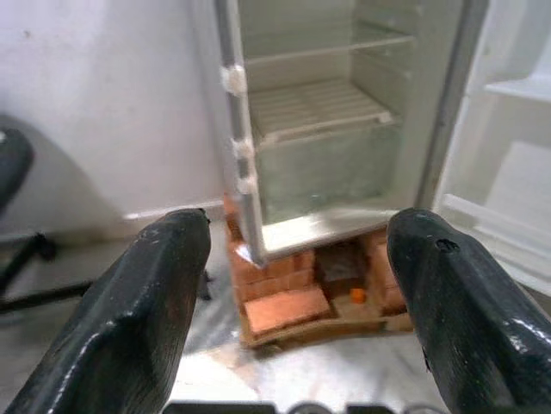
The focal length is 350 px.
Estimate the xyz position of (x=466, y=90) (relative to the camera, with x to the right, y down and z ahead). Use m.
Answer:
(0.311, -0.192, 0.584)

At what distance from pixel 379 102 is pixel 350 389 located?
0.683 meters

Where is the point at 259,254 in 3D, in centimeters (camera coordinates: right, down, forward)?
(-4.5, 11.2, 82.8)

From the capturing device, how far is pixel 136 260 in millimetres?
70

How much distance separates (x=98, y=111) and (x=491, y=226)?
1.028m

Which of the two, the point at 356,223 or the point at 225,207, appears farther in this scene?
the point at 225,207

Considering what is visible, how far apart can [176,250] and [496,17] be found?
612 millimetres

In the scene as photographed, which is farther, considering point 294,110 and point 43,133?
point 43,133

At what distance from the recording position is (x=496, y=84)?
1.853ft

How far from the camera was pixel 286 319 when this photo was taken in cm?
89.0

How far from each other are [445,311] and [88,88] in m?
1.091

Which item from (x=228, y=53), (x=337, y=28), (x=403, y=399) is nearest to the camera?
(x=228, y=53)

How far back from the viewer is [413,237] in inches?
3.39

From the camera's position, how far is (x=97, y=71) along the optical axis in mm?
934

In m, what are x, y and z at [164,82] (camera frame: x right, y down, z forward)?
(-0.318, -0.345, 0.977)

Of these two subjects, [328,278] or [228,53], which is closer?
[228,53]

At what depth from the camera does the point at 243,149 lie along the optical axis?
64.5 centimetres

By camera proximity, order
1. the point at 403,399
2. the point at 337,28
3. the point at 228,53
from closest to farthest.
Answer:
the point at 228,53 < the point at 403,399 < the point at 337,28

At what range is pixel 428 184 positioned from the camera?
0.829m

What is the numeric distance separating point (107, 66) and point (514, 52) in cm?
91.6

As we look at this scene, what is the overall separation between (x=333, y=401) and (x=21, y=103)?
109.0 cm

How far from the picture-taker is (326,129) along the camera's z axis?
0.793m

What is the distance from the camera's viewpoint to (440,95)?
0.721 m
